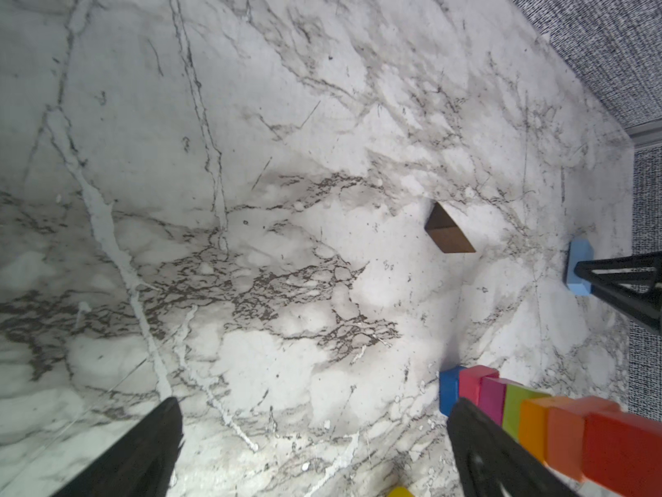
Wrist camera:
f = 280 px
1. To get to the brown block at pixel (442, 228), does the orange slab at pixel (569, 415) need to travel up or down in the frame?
up
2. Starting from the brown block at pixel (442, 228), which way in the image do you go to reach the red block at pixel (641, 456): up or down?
down
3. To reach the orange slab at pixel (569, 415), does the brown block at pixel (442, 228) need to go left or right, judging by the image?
right
